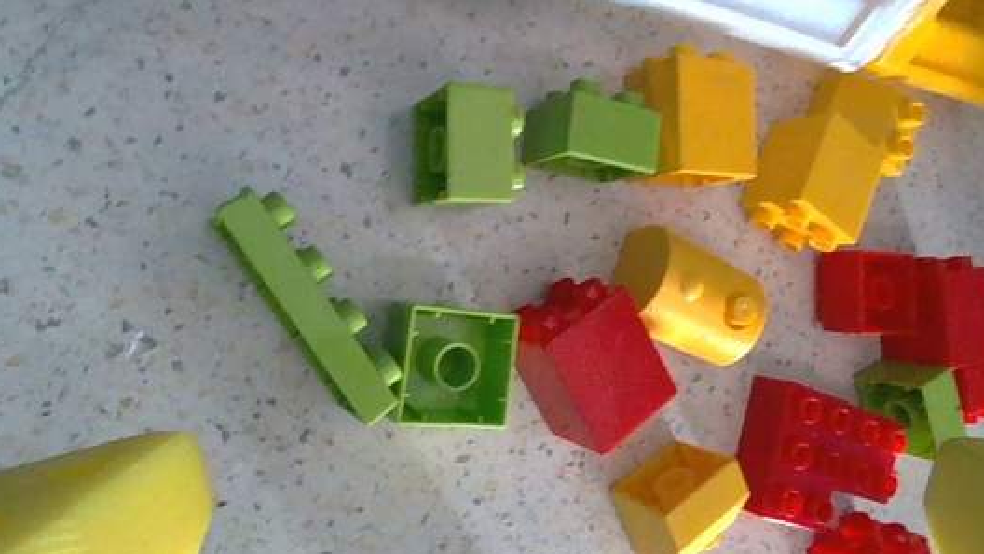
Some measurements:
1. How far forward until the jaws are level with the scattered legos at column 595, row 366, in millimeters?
About 96 mm, forward only.
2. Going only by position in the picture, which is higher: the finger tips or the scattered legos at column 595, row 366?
The scattered legos at column 595, row 366 is higher in the picture.
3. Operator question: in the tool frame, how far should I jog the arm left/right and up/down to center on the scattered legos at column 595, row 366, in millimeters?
Move 8 mm right and 62 mm down.
